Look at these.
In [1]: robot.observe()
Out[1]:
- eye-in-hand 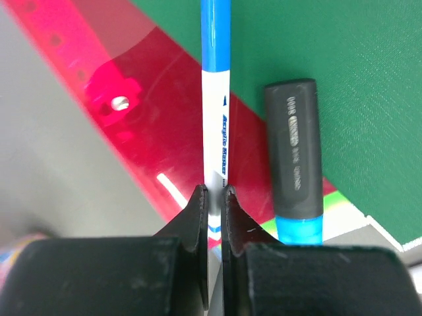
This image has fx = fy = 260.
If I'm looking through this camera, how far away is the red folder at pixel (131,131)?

0.16 m

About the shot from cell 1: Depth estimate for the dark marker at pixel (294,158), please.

0.13 m

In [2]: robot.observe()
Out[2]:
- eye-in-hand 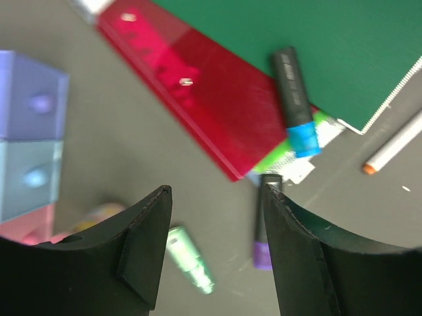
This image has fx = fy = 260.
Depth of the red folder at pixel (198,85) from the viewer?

0.26 m

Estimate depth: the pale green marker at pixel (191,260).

0.28 m

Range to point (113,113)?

0.28 m

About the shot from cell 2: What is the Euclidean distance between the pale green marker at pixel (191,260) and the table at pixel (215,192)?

0.08 m

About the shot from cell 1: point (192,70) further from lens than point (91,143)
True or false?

false

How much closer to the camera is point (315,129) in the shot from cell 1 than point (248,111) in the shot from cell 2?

0.14 m

